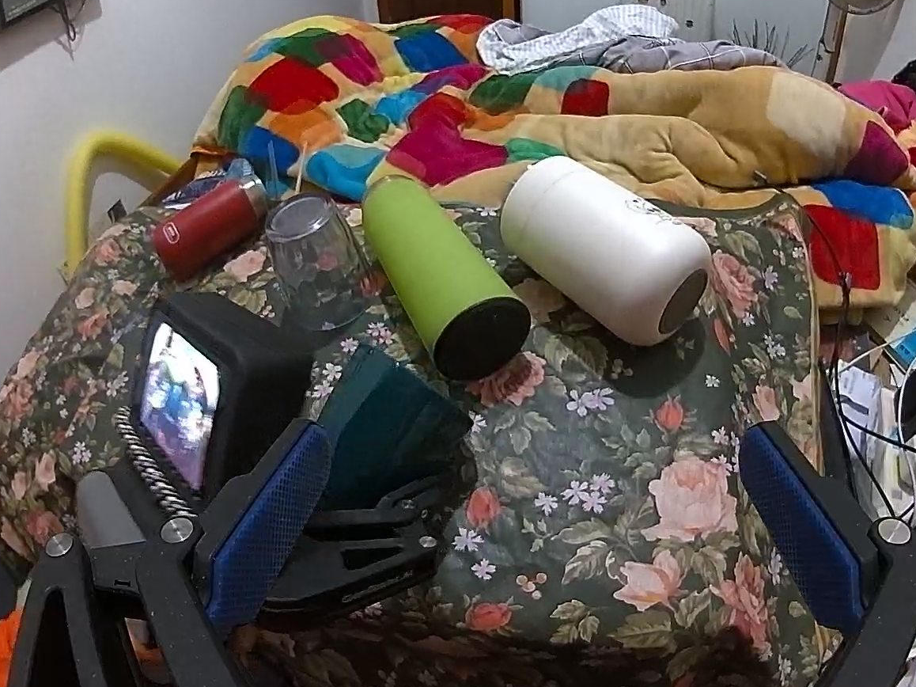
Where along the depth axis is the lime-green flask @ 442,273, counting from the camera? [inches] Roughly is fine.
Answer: Roughly 12 in.
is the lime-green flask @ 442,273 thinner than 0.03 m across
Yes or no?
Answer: No.
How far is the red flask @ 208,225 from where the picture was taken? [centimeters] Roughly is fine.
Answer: Somewhere near 39 cm.
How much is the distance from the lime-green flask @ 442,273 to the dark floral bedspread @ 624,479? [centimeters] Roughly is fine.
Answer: About 16 cm, straight-line.
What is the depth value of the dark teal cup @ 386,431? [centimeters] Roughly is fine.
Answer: It's 22 cm away.
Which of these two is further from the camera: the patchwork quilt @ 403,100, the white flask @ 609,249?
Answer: The patchwork quilt is the farther one.
